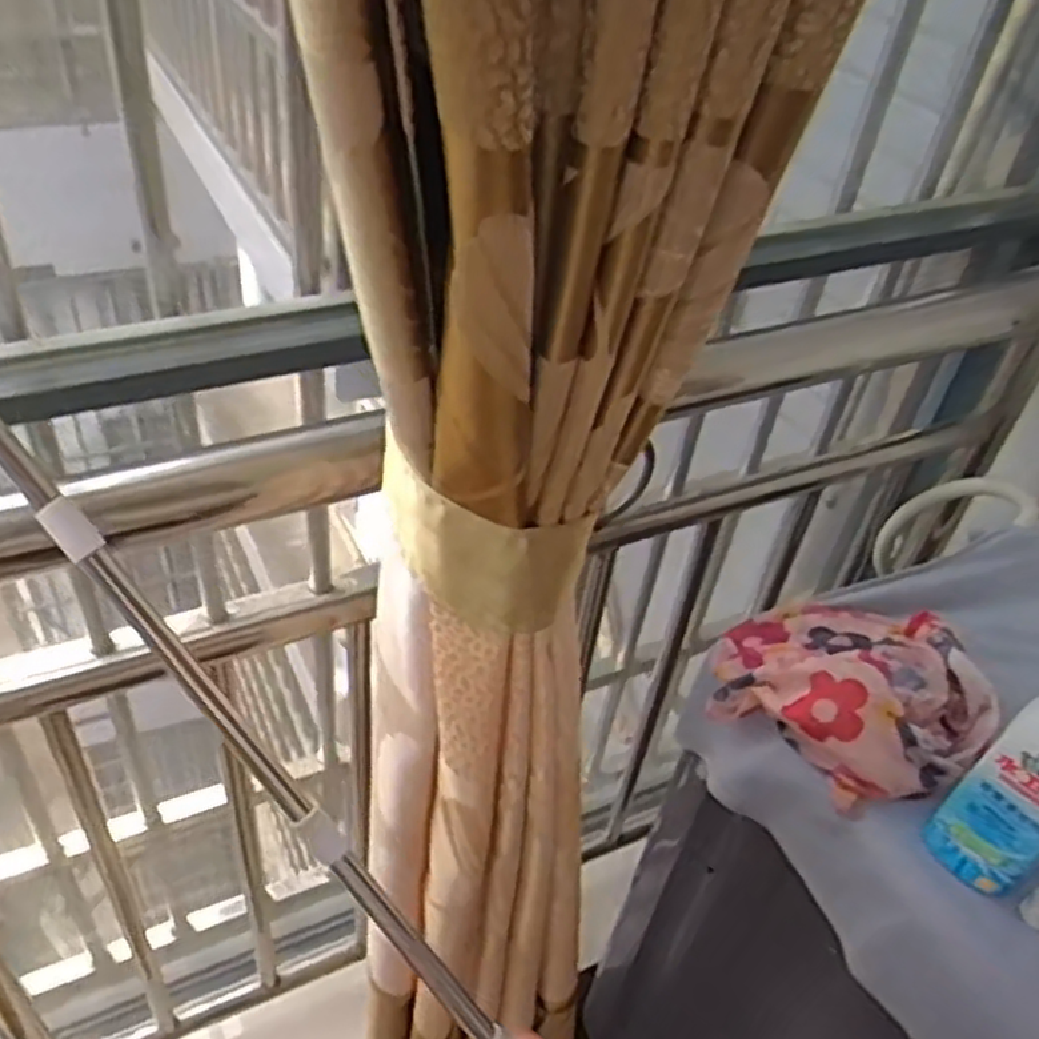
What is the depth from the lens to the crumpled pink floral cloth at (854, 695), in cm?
71.4
